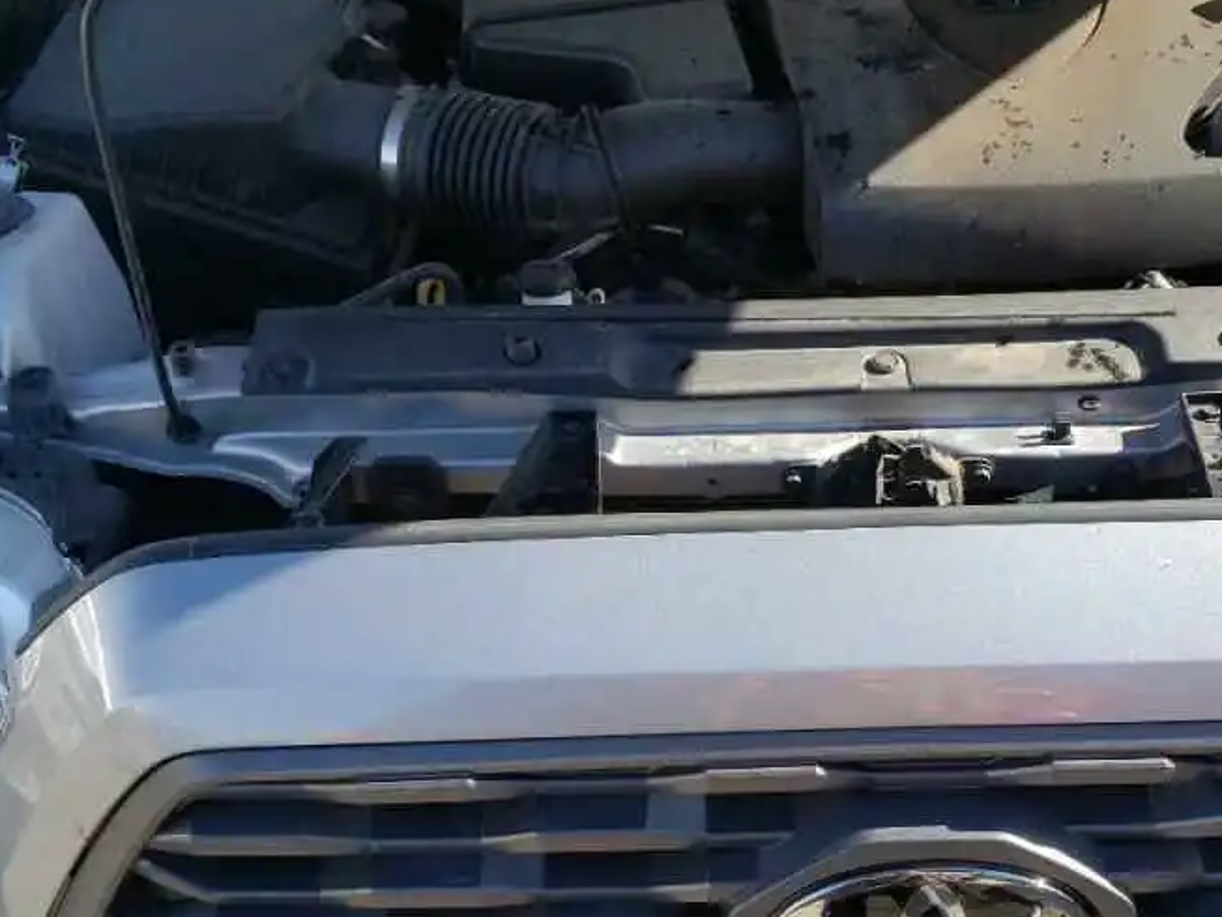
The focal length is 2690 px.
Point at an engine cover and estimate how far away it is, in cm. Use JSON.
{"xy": [1009, 68], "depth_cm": 202.8}
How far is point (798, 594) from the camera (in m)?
1.52
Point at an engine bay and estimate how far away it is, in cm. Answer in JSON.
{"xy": [788, 137], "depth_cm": 203.9}
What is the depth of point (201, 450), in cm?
176.6
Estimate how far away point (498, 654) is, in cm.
151.1
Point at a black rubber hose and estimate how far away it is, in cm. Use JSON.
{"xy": [549, 160], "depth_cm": 204.7}
